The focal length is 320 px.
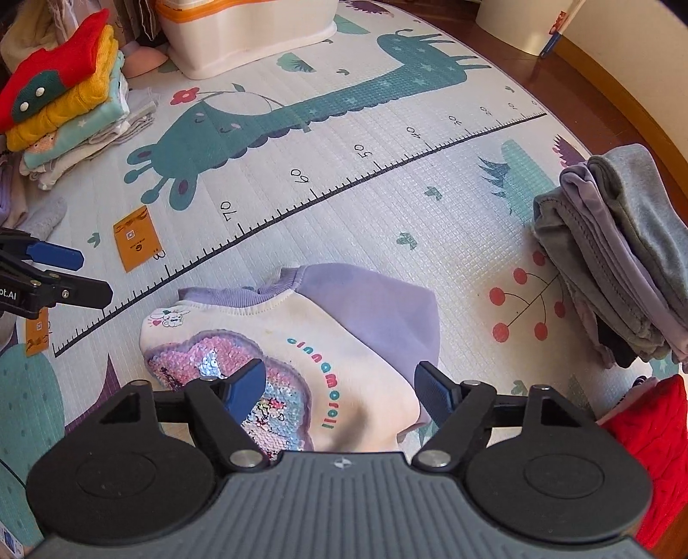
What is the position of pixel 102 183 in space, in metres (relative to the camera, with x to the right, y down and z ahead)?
(-0.375, -0.168, 0.382)

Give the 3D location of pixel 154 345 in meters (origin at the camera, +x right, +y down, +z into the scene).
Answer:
(-0.137, 0.041, 0.205)

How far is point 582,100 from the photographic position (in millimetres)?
661

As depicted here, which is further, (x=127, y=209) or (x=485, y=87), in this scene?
(x=485, y=87)

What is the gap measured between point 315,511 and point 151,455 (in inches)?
1.39

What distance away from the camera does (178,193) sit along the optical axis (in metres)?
0.381

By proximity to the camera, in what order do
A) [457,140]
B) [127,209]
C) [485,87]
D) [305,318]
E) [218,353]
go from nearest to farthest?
[218,353], [305,318], [127,209], [457,140], [485,87]

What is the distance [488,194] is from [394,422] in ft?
1.179

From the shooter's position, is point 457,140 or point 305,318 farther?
point 457,140

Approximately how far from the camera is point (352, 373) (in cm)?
22.8

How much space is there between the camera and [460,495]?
4.5cm

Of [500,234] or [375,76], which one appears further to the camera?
[375,76]

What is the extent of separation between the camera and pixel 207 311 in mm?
238

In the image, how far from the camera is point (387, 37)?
0.599 metres

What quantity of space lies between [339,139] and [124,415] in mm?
451

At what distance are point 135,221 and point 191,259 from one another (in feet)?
0.373

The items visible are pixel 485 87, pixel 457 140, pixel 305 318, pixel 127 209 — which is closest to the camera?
pixel 305 318

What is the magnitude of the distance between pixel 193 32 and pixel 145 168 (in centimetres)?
27.9

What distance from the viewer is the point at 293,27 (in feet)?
1.630

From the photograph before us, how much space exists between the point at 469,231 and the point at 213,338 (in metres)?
0.337

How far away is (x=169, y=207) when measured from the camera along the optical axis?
37.3cm

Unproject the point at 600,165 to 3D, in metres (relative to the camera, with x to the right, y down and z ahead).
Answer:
(0.285, -0.137, 0.244)

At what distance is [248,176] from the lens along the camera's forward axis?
398 mm
